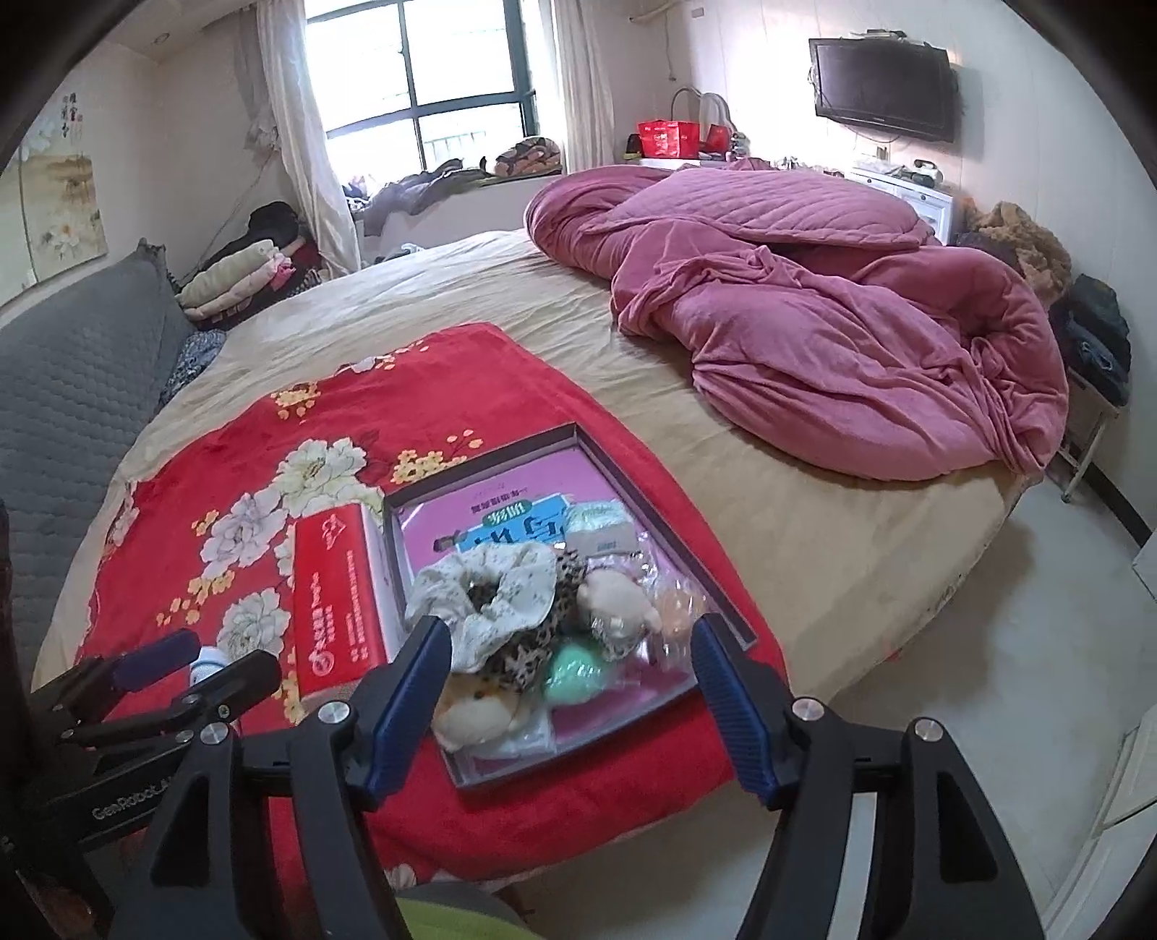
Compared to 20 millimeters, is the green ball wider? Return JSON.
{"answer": true}
